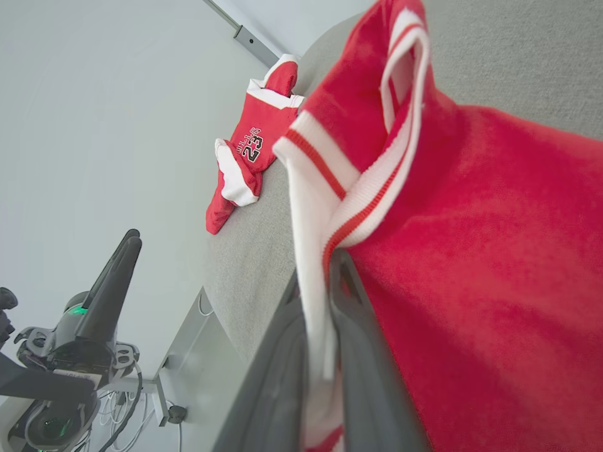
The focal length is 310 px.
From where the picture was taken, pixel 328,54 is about 46.7cm away.
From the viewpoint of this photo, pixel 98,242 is 86.9cm away.
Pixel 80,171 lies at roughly 81.3cm from the camera.
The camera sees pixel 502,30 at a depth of 20.8cm.
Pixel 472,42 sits 22.5cm from the camera.
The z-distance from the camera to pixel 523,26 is 19.5cm.
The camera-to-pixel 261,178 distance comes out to 41.8cm.
